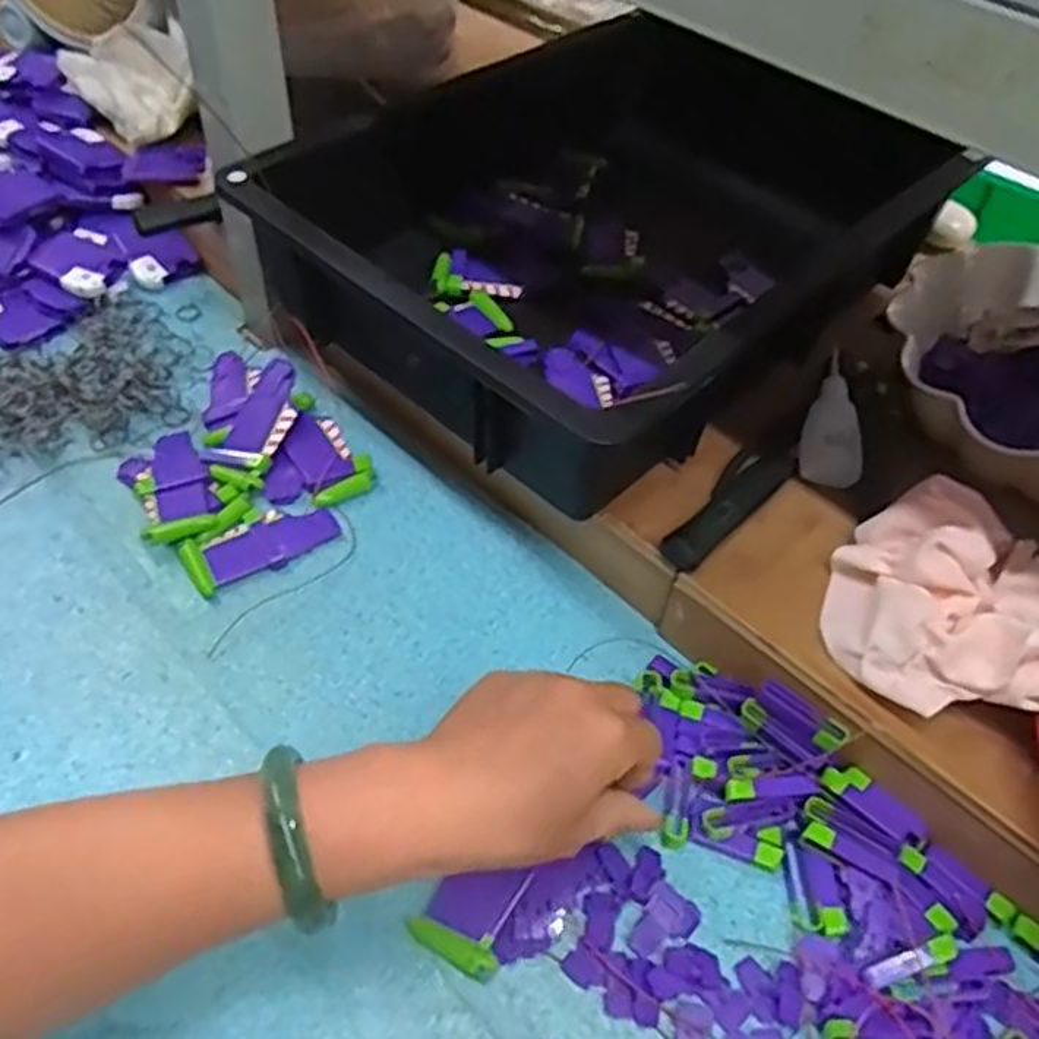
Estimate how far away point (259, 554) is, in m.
0.53
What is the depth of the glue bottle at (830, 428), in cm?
52.4
